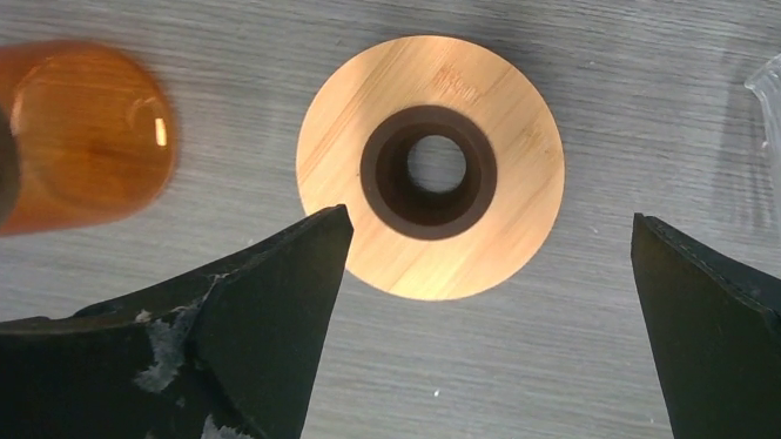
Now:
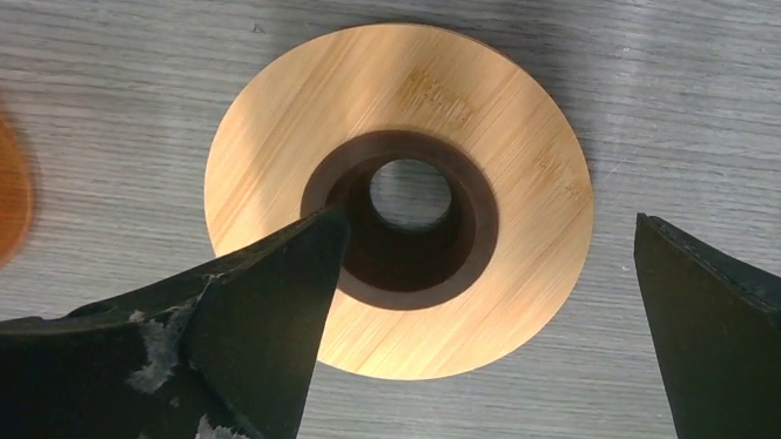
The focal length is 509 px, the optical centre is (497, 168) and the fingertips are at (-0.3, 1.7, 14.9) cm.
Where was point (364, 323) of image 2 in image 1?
[398, 249]
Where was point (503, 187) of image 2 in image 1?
[501, 148]
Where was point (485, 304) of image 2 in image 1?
[485, 239]
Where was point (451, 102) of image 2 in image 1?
[467, 88]
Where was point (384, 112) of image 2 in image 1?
[423, 93]
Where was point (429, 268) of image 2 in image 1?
[446, 212]
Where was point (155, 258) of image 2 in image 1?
[249, 207]
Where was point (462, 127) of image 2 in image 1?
[473, 105]
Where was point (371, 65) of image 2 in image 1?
[416, 61]
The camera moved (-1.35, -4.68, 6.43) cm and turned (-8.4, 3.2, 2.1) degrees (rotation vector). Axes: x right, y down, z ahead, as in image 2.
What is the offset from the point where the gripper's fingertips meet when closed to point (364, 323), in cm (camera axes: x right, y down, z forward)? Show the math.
Match in image 1: (398, 249)
Lens distortion: small
With the camera's turn undone = (398, 249) rotated by (8.4, -3.2, -2.1) degrees = (371, 178)
Shift in y = 178 - 323 = -145 px
Pixels from centre = 178 - 168 = 10 px
Depth = (focal length · move down - pixels from centre · move ahead) / shift = (509 · (-4.68) - 10 · 6.43) / (-145) = (-2382.12 - 64.3) / (-145) = -2446.42 / (-145) = 16.9 cm
Right of the camera = (x - centre x) · depth / focal length = (364 - 497) · 16.9 / 509 = -4.4 cm
Down from the camera = (y - centre y) · depth / focal length = (323 - 168) · 16.9 / 509 = 5.1 cm
Offset = (right, down, depth) - fingertips = (-4.4, 5.1, 16.9) - (-0.3, 1.7, 14.9) = (-4.1, 3.4, 2.0) cm
Between the fingers? no
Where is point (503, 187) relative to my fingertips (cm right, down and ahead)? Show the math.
Match in image 1: (501, 148)
Lens distortion: small
With the camera's turn undone = (501, 148) rotated by (8.4, -3.2, -2.1) degrees = (470, 73)
Shift in y = 73 - 187 = -114 px
Pixels from centre = 73 - 168 = -95 px
Depth = (focal length · move down - pixels from centre · move ahead) / shift = (509 · (-4.68) - (-95) · 6.43) / (-114) = (-2382.12 - (-610.85)) / (-114) = -1771.27 / (-114) = 15.5 cm
Right of the camera = (x - centre x) · depth / focal length = (503 - 497) · 15.5 / 509 = 0.2 cm
Down from the camera = (y - centre y) · depth / focal length = (187 - 168) · 15.5 / 509 = 0.6 cm
Offset = (right, down, depth) - fingertips = (0.2, 0.6, 15.5) - (-0.3, 1.7, 14.9) = (0.5, -1.1, 0.6) cm
Between the fingers? maybe
